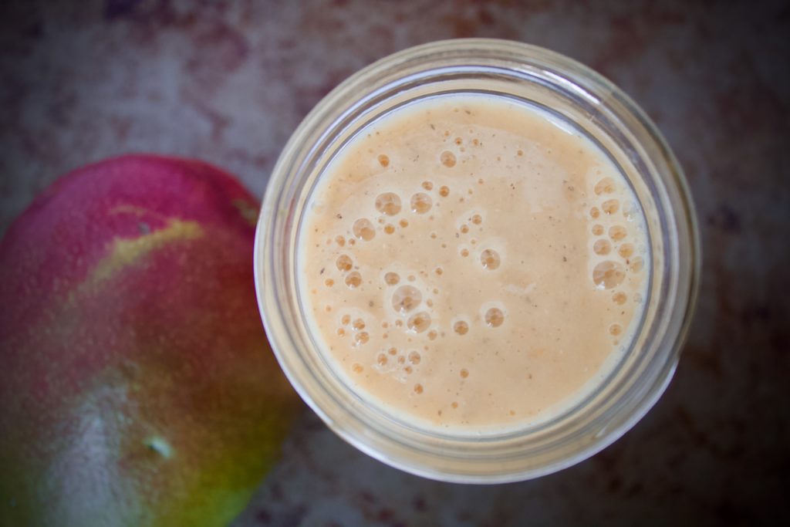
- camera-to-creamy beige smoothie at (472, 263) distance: 19.4 centimeters
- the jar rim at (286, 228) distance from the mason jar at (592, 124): 6.1 centimeters
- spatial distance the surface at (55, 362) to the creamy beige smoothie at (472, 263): 8.4 centimeters
